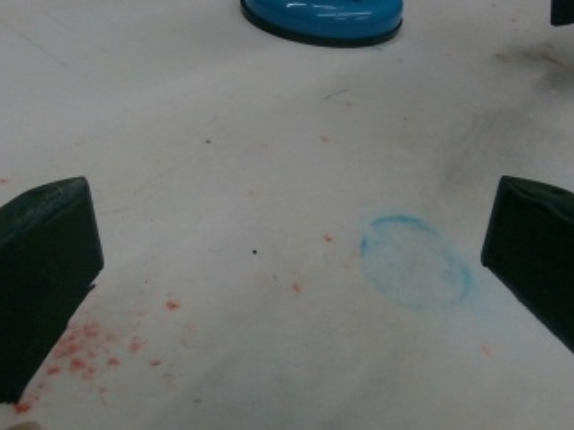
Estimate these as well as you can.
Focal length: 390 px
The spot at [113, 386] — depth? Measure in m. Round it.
0.12
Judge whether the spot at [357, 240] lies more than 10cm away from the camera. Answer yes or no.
yes
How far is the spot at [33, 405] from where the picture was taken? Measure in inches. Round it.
4
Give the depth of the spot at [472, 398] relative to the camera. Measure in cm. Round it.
13
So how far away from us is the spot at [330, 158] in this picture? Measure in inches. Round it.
8
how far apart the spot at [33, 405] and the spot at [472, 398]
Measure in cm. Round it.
14
